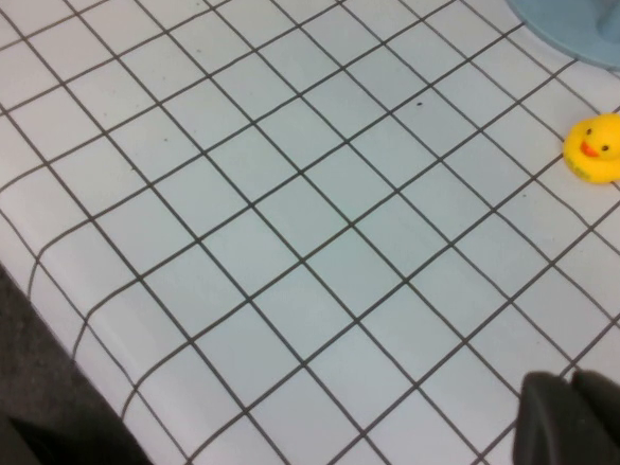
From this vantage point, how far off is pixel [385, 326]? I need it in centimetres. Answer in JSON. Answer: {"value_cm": 37.7}
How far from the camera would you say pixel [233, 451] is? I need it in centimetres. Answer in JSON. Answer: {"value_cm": 33.6}
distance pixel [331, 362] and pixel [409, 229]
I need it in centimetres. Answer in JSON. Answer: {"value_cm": 10.3}
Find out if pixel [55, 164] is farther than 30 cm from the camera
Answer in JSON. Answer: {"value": true}
